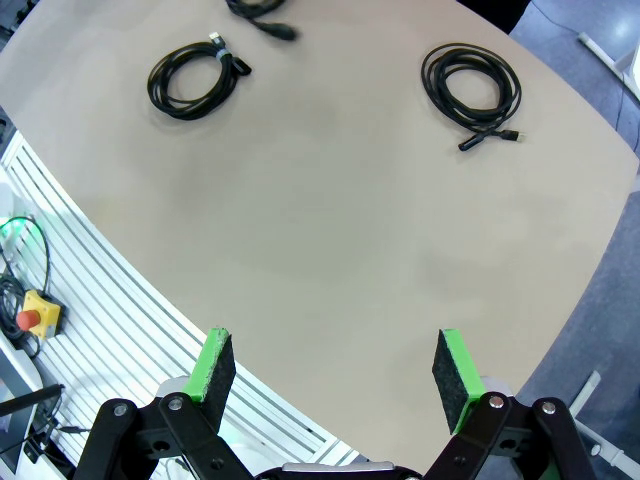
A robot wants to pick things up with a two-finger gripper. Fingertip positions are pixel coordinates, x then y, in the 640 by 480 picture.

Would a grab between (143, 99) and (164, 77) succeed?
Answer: No

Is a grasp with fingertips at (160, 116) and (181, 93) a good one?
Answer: Yes

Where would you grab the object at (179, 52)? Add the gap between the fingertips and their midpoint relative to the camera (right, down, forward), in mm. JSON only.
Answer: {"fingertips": [[154, 114], [182, 90]], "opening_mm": 52, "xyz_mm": [-214, -201, 449]}

